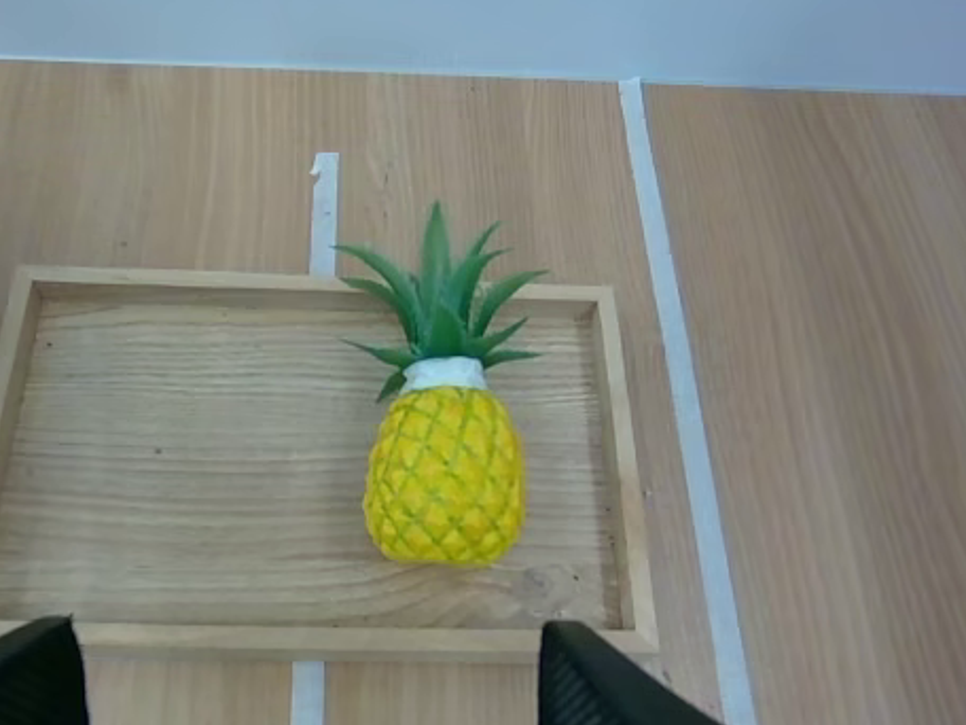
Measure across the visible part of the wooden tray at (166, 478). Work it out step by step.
Physical size: about 15.9 cm
Edge pixels: (293, 658), (307, 279)
Apparent size = sqrt((307 - 293)^2 + (658 - 279)^2) = 379 px
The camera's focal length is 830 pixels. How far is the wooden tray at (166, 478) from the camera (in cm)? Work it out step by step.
Depth = focal length * physical size / apparent size = 830 * 15.9 / 379 = 34.8 cm
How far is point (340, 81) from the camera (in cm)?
44.0
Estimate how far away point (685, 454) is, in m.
0.36
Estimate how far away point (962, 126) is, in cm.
44.8
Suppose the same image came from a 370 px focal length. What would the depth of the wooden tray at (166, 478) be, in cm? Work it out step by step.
Depth = focal length * physical size / apparent size = 370 * 15.9 / 379 = 15.5 cm
